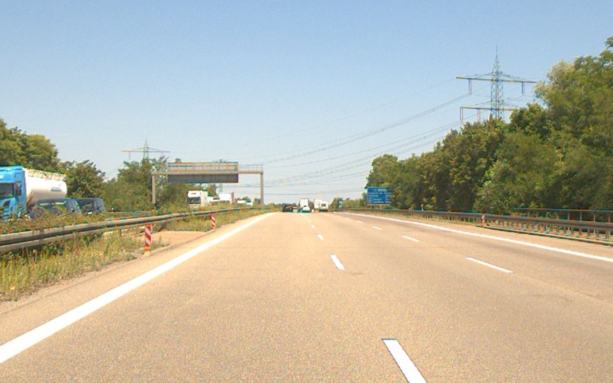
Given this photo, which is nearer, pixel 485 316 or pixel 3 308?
pixel 485 316

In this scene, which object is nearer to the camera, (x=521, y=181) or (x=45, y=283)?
(x=45, y=283)

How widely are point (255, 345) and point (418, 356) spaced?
1865mm

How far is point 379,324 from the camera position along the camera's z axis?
1292 cm

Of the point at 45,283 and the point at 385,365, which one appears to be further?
the point at 45,283

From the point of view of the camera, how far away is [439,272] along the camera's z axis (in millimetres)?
22363

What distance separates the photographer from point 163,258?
2619 centimetres

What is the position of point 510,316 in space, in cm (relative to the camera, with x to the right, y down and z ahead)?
(272, 159, 1407)

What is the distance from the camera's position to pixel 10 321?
43.7 ft

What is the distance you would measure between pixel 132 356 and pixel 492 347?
372cm

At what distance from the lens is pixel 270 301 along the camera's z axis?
15771mm

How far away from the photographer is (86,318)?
1363 cm

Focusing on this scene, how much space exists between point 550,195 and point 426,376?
60.4 m

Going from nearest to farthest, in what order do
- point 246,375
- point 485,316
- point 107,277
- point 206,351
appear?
point 246,375 → point 206,351 → point 485,316 → point 107,277

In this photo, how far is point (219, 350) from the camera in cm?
1074

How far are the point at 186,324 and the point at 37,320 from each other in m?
1.94

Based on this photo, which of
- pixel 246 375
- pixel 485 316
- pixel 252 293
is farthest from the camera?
pixel 252 293

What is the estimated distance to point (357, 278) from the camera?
20456 millimetres

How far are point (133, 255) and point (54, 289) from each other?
8.39 m

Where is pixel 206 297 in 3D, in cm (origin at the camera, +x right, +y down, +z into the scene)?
(-152, 155, 1633)

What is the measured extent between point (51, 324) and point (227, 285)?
6.00 metres

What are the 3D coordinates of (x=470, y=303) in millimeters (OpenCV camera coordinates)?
(2442, 1586, 15746)

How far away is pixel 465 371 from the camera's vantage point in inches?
373
